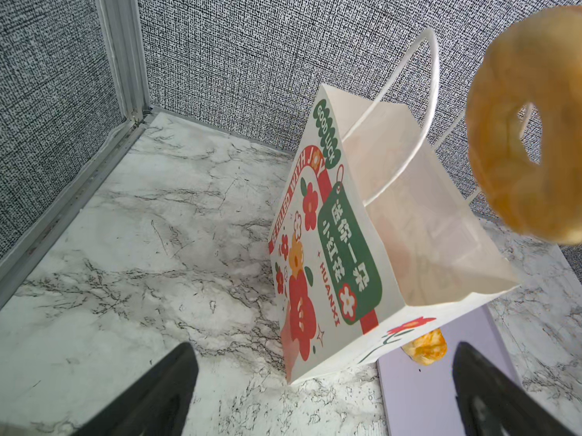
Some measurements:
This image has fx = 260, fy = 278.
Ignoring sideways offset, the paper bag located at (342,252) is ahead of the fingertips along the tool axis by 103 mm.
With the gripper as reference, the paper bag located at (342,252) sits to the right.
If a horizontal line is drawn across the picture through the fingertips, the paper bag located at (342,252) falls above it.
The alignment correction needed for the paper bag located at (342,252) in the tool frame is 18 mm right and 33 mm down.
